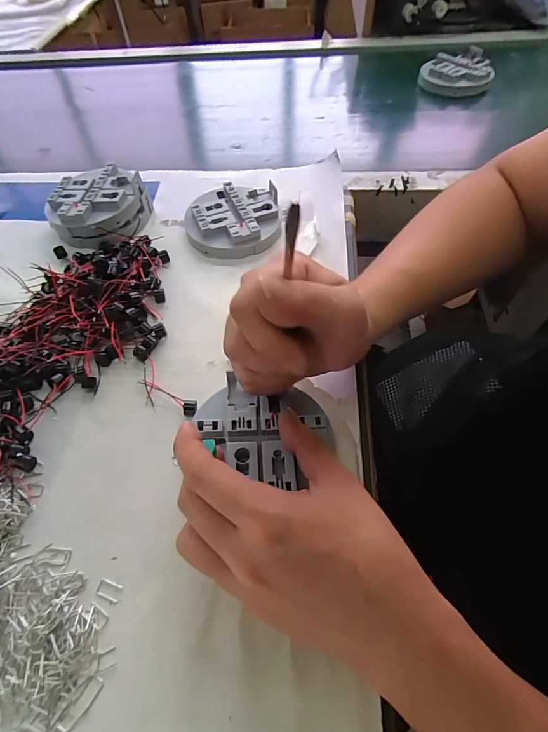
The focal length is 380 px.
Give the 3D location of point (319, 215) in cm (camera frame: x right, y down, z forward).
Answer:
(4.7, -16.1, 41.1)

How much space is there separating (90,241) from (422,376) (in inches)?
15.55

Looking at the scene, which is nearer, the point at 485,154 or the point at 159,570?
the point at 159,570

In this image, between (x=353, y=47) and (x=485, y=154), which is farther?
(x=485, y=154)

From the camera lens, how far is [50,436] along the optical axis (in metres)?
0.278

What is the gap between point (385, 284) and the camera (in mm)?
269

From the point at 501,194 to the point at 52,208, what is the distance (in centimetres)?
42.7

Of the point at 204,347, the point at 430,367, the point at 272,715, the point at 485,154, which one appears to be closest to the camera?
the point at 272,715

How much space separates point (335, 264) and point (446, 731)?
33.2 centimetres

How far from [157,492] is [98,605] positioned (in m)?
0.073

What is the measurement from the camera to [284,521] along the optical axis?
0.585 feet

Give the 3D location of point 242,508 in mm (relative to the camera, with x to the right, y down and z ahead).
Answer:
(-16, 70, 184)

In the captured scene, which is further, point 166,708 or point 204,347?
point 204,347

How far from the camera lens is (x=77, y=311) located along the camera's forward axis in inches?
12.34

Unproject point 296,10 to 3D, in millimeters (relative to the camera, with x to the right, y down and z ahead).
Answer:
(108, -1792, 1933)

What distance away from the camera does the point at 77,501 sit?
0.253 meters

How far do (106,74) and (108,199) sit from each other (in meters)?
0.604

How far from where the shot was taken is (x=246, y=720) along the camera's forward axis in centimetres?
19.4

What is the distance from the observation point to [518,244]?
0.333 m

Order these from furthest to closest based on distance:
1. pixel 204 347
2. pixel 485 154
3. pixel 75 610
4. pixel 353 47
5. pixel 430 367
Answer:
pixel 485 154, pixel 353 47, pixel 430 367, pixel 204 347, pixel 75 610

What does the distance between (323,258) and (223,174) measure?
0.195 m

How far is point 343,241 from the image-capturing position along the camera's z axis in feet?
1.290

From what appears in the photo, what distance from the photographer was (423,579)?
0.185 meters
